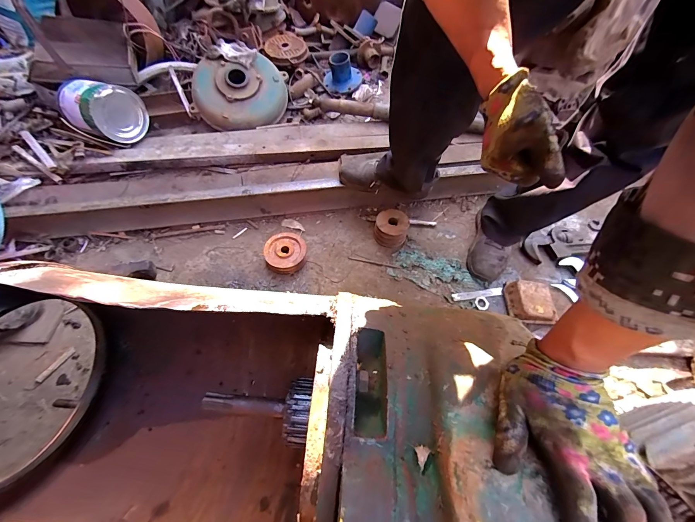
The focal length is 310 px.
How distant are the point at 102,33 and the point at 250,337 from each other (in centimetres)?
118.4

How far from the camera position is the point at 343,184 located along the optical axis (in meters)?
0.90

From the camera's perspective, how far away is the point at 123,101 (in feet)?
3.06

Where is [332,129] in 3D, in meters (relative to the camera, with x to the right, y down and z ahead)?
(-0.053, -0.468, 1.095)

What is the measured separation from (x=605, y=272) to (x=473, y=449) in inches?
7.61

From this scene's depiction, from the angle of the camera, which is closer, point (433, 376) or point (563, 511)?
point (563, 511)

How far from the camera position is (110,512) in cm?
48.2

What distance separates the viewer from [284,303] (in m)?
0.45

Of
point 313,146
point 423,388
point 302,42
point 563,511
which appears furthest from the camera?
point 302,42

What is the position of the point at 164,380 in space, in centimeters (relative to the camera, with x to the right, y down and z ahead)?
(-39.2, 25.5, 65.6)

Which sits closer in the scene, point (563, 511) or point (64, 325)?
point (563, 511)

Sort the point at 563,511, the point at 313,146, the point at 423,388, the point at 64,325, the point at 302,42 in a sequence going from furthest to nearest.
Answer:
the point at 302,42 → the point at 313,146 → the point at 64,325 → the point at 423,388 → the point at 563,511

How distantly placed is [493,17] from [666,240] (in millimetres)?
345

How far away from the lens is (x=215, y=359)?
667 mm

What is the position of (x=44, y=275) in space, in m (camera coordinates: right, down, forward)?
(-0.458, 0.023, 0.463)

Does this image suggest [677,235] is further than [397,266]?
No

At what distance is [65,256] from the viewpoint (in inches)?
33.24

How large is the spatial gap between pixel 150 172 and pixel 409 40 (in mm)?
899

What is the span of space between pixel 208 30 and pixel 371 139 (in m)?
0.72

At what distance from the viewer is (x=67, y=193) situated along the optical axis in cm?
86.7

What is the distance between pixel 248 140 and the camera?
1.03 metres

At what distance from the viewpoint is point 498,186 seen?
3.270 ft

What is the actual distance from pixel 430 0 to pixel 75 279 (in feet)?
2.17
